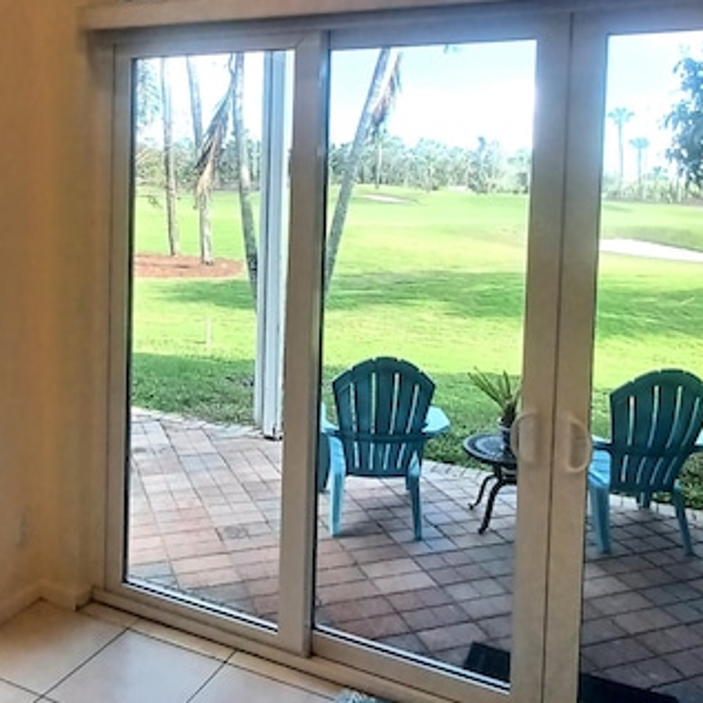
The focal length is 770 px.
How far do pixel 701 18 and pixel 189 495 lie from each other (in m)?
2.50

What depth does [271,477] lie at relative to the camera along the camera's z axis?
3.03 m

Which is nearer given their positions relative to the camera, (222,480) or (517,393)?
(517,393)

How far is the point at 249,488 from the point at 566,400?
133 cm

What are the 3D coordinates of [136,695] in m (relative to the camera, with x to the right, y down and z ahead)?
(-0.72, 1.11, 2.73)

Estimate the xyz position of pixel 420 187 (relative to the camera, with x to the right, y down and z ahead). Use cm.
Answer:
(22, -54, 243)

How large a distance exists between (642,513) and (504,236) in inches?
36.9

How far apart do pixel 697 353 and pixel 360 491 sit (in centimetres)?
128

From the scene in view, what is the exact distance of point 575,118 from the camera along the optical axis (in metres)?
2.19

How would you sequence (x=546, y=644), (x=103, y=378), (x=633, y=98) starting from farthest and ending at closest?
(x=103, y=378) > (x=546, y=644) > (x=633, y=98)

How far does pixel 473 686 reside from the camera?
8.84ft

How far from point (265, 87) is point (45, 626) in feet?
7.21

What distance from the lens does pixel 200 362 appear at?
3.00m

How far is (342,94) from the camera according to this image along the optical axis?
8.07 feet

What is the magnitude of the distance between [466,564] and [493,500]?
0.85 feet

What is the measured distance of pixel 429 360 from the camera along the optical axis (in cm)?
262

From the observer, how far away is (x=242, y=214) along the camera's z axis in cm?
281

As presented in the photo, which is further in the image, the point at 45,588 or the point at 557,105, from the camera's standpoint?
the point at 45,588

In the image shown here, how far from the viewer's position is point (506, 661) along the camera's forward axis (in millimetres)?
2700

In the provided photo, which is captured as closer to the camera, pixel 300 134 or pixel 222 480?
pixel 300 134

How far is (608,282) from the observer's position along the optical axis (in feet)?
7.52

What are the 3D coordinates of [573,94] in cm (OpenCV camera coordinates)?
(64, -75, 218)

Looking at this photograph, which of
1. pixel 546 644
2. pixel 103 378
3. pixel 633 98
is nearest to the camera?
pixel 633 98
